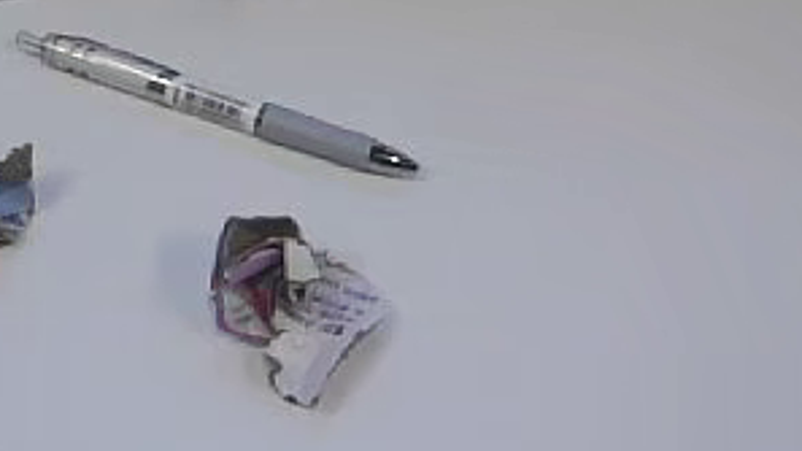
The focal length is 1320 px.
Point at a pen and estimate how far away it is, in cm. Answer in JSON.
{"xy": [79, 55], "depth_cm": 45.9}
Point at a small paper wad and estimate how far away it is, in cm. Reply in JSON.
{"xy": [290, 298], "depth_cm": 38.8}
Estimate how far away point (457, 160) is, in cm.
44.1
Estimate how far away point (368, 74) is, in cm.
46.6
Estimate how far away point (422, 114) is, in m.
0.45
